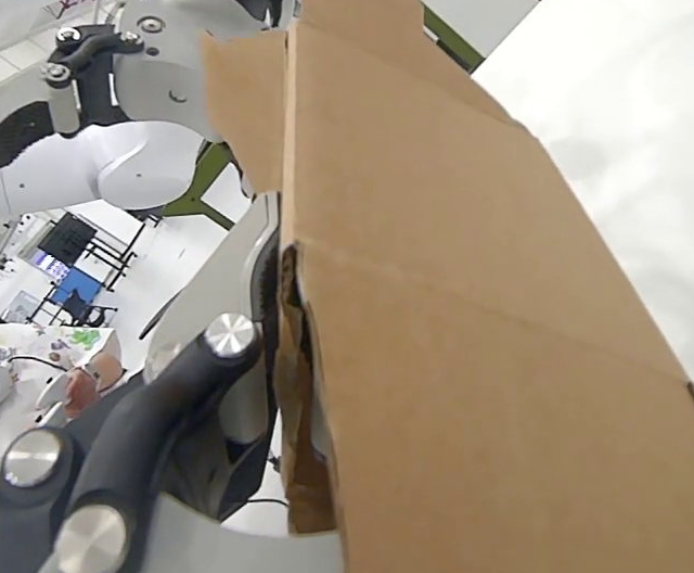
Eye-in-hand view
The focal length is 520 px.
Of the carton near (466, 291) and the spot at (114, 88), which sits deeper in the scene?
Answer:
spot at (114, 88)
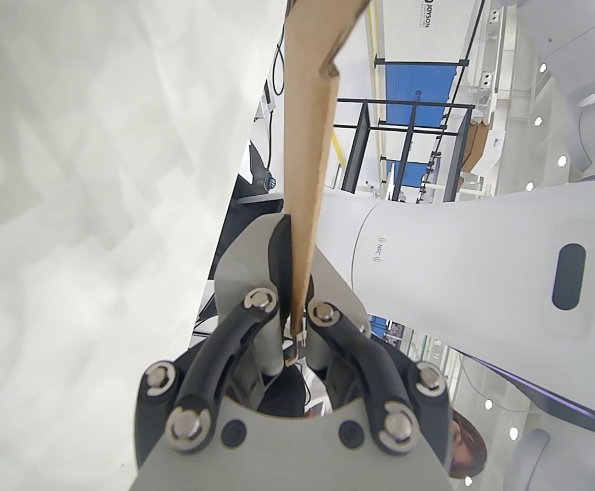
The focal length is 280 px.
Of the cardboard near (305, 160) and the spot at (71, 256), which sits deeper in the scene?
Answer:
spot at (71, 256)
